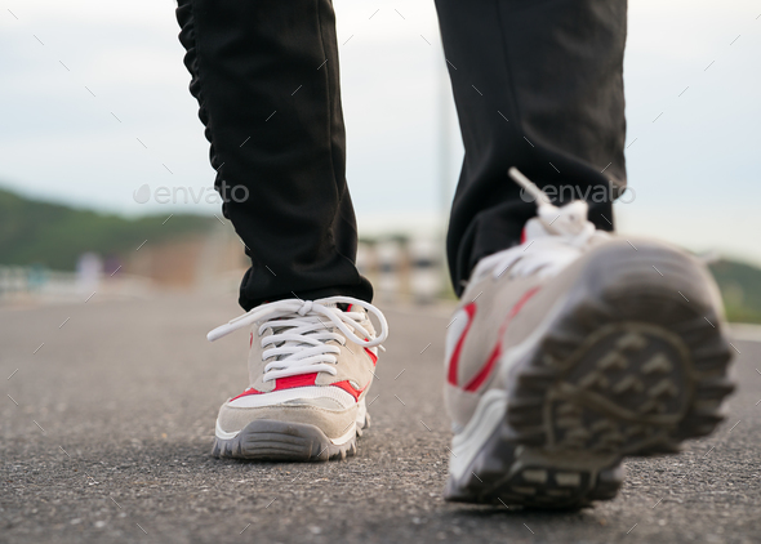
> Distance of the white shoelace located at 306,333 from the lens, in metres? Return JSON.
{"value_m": 0.902}
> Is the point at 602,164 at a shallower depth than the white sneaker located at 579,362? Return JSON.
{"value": false}
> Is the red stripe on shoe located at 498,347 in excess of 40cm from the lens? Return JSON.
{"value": true}
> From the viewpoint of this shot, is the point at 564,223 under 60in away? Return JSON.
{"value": true}
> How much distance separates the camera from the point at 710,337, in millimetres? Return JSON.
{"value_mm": 530}
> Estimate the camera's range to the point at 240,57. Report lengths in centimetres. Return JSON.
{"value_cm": 86.9}
